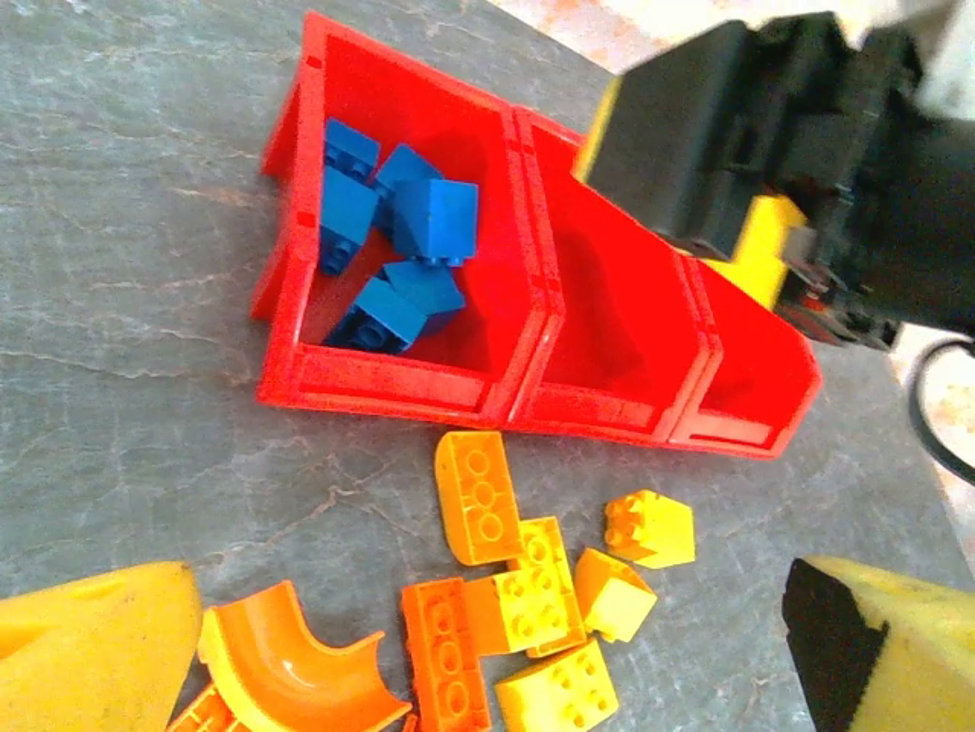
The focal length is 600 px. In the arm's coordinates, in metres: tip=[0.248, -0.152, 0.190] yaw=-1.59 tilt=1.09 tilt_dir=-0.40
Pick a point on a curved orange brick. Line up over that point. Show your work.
Curved orange brick: pixel (282, 682)
Spot straight below the gripper: (236, 655)
Offset right in the image ≈ 0.019 m
Offset up in the image ≈ -0.009 m
Image right, in the arm's axes = (cos(yaw), sin(yaw)) = (cos(-1.59), sin(-1.59)) = (-0.019, -1.000)
Image up, in the arm's axes = (-sin(yaw), cos(yaw)) = (1.000, -0.019)
Move = offset right × image right + offset up × image up = 0.019 × (-0.019, -1.000) + (-0.009) × (1.000, -0.019) = (-0.009, -0.019) m
New position = tip + move = (0.248, -0.152) + (-0.009, -0.019) = (0.239, -0.171) m
Distance to move = √((-0.009)² + (-0.019)²) = 0.021 m
Lined up to begin with (within 0.02 m)? 0.021 ≥ 0.02, so no
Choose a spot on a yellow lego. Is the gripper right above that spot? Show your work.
Yellow lego: pixel (617, 601)
Spot straight below the gripper: (236, 655)
Offset right in the image ≈ 0.182 m
Offset up in the image ≈ 0.031 m
Image right, in the arm's axes = (cos(yaw), sin(yaw)) = (cos(-1.59), sin(-1.59)) = (-0.019, -1.000)
Image up, in the arm's axes = (-sin(yaw), cos(yaw)) = (1.000, -0.019)
Move = offset right × image right + offset up × image up = 0.182 × (-0.019, -1.000) + 0.031 × (1.000, -0.019) = (0.028, -0.183) m
New position = tip + move = (0.248, -0.152) + (0.028, -0.183) = (0.276, -0.335) m
Distance to move = √(0.028² + (-0.183)²) = 0.185 m
Lined up (within 0.02 m)? 0.185 ≥ 0.02, so no
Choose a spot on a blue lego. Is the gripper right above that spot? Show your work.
Blue lego: pixel (351, 202)
Spot straight below the gripper: (236, 655)
Offset right in the image ≈ 0.013 m
Offset up in the image ≈ 0.207 m
Image right, in the arm's axes = (cos(yaw), sin(yaw)) = (cos(-1.59), sin(-1.59)) = (-0.019, -1.000)
Image up, in the arm's axes = (-sin(yaw), cos(yaw)) = (1.000, -0.019)
Move = offset right × image right + offset up × image up = 0.013 × (-0.019, -1.000) + 0.207 × (1.000, -0.019) = (0.207, -0.017) m
New position = tip + move = (0.248, -0.152) + (0.207, -0.017) = (0.455, -0.169) m
Distance to move = √(0.207² + (-0.017)²) = 0.208 m
Lined up (within 0.02 m)? 0.208 ≥ 0.02, so no
